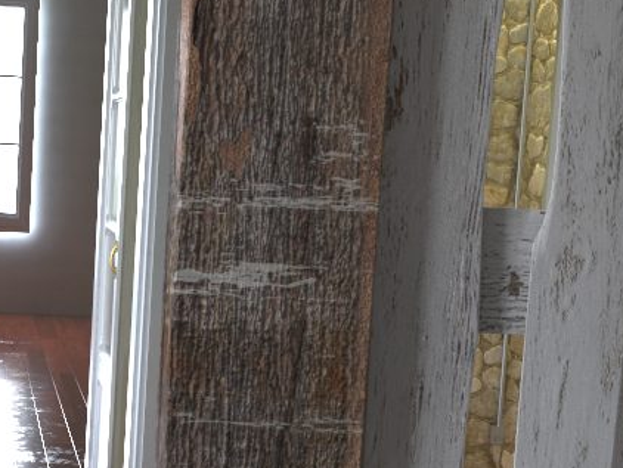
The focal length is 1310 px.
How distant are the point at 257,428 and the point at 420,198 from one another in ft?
0.85

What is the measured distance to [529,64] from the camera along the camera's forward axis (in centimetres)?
498

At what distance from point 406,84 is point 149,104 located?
2.26m

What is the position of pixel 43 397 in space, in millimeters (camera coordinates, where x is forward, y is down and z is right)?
(7222, 923, -1503)

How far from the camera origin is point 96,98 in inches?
423

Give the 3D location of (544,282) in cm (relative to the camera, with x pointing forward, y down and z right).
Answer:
(126, 5, 22)

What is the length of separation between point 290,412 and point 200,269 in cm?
15

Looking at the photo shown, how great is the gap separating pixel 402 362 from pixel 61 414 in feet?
19.1

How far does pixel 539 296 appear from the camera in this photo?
4.12ft

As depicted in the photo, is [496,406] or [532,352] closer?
[532,352]

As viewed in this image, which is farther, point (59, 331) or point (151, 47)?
point (59, 331)

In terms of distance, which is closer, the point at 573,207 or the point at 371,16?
the point at 371,16

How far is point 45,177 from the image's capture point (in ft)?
35.0

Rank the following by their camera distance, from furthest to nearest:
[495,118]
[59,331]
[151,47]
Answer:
[59,331] → [495,118] → [151,47]

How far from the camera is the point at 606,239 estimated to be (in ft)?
4.17

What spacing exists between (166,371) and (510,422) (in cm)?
408

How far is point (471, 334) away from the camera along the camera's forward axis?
4.07 ft

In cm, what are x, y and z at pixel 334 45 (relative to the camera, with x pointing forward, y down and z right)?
(115, -16, 2)

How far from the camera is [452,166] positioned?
4.01 ft

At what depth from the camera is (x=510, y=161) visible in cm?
501

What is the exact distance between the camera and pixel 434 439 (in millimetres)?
1239

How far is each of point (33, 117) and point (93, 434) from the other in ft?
21.0

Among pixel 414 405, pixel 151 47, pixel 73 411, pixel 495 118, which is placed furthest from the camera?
pixel 73 411
